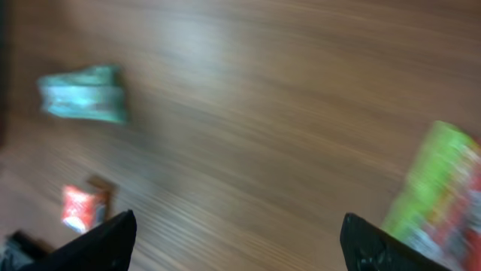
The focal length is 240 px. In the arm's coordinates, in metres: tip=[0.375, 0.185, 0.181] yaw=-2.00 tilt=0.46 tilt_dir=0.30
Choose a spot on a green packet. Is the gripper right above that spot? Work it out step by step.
Green packet: at (446, 145)
Where the gripper would land: (292, 151)
Gap right in the image ≈ 0.140 m
Gap up in the image ≈ 0.014 m
Image right, in the arm's axes = (cos(yaw), sin(yaw)) = (cos(-2.00), sin(-2.00)) = (-0.416, -0.909)
Image up, in the arm's axes = (-sin(yaw), cos(yaw)) = (0.909, -0.416)
Move = gap right · image right + gap up · image up = 0.140 · (-0.416, -0.909) + 0.014 · (0.909, -0.416) = (-0.046, -0.133) m
Goal = tip + move = (0.375, 0.185) + (-0.046, -0.133) = (0.329, 0.052) m
Length of the move = √((-0.046)² + (-0.133)²) = 0.141 m
Lined up (within 0.02 m)? 0.141 ≥ 0.02, so no
